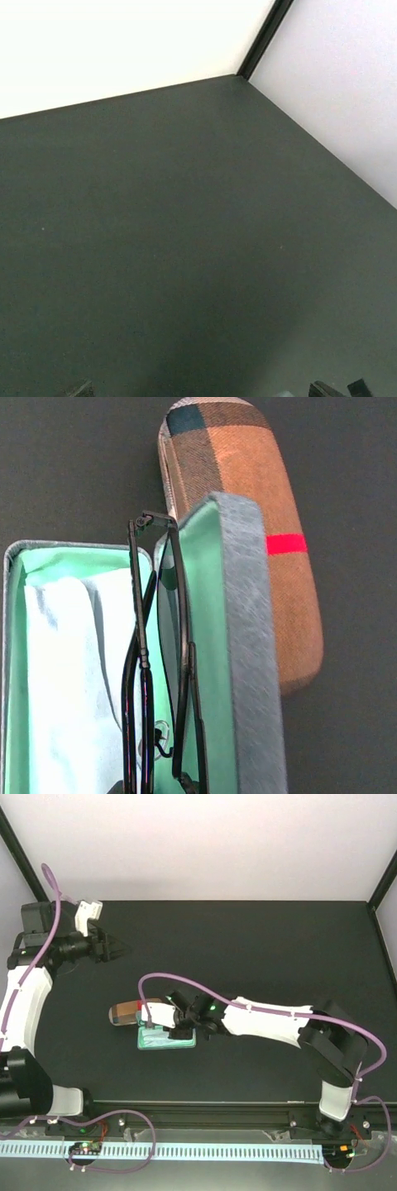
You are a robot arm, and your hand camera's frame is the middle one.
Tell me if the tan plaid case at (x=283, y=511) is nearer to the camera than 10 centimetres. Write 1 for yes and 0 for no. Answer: 0
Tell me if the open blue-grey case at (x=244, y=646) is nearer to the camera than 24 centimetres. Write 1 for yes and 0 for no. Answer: 1
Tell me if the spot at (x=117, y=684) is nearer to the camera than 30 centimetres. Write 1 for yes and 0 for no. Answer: 1
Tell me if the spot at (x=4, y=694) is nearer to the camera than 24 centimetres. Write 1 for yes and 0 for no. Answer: 1
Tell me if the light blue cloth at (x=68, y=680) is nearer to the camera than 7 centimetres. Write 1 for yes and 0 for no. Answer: 0
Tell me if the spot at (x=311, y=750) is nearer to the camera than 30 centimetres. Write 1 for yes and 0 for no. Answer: 1
